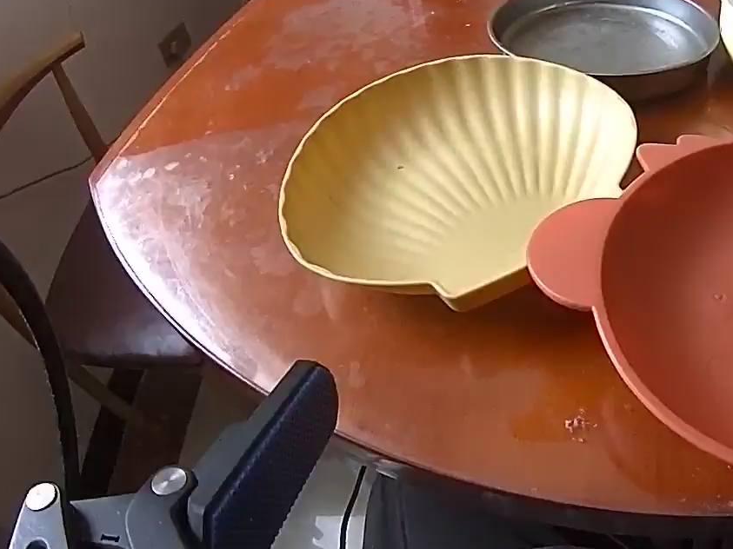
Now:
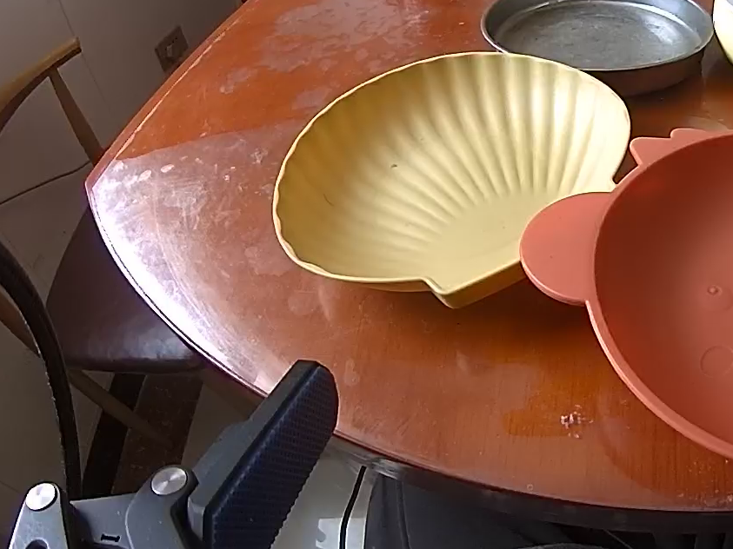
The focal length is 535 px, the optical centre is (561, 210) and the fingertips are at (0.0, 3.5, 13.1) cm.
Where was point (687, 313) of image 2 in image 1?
[692, 319]
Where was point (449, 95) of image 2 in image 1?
[456, 97]
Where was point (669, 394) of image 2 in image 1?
[673, 400]
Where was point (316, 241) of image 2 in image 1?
[322, 242]
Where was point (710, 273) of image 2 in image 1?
[716, 280]
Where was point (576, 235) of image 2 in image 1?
[583, 241]
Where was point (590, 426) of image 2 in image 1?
[594, 430]
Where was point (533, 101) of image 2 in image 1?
[539, 105]
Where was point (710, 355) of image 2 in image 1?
[715, 362]
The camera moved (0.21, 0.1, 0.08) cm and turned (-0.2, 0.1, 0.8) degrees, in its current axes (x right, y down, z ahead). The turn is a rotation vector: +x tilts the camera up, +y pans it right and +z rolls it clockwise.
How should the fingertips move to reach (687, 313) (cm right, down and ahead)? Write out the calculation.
Match in image 1: (692, 319)
Lens distortion: small
Corrected for the turn = (692, 319) rotated by (0.2, -0.1, -0.8) degrees = (692, 315)
Disparity in x = 692 - 687 = 5 px, too small to triangulate
Estimated depth: about 17.7 cm
Right of the camera: about 4.3 cm
Down from the camera: about 3.5 cm
From the fingertips = (right, down, depth) - fingertips = (4.3, 3.5, 17.7) - (0.0, 3.5, 13.1) = (4.3, 0.0, 4.6) cm
Between the fingers? no
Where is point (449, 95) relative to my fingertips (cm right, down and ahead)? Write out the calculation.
Match in image 1: (456, 97)
Lens distortion: small
Corrected for the turn = (456, 97) rotated by (0.2, -0.1, -0.8) degrees = (453, 96)
Disparity in x = 453 - 449 = 4 px, too small to triangulate
Estimated depth: about 25.7 cm
Right of the camera: about -5.6 cm
Down from the camera: about -5.7 cm
From the fingertips = (right, down, depth) - fingertips = (-5.6, -5.7, 25.7) - (0.0, 3.5, 13.1) = (-5.6, -9.2, 12.6) cm
Between the fingers? no
